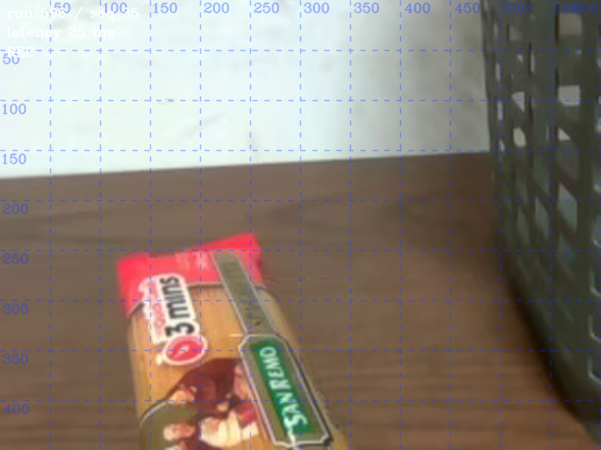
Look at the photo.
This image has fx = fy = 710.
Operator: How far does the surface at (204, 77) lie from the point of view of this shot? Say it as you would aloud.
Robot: twenty-four inches
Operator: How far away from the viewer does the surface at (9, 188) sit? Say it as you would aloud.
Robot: twenty-five inches
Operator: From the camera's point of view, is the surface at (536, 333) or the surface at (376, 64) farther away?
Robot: the surface at (376, 64)
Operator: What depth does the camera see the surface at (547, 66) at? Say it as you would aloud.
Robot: ten inches
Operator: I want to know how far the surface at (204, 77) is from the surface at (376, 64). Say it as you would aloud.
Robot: six inches
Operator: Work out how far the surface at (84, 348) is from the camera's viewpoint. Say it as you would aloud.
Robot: seventeen inches
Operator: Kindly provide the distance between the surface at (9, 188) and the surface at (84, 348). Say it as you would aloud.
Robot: ten inches
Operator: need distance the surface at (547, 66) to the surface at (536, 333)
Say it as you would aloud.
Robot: seven inches
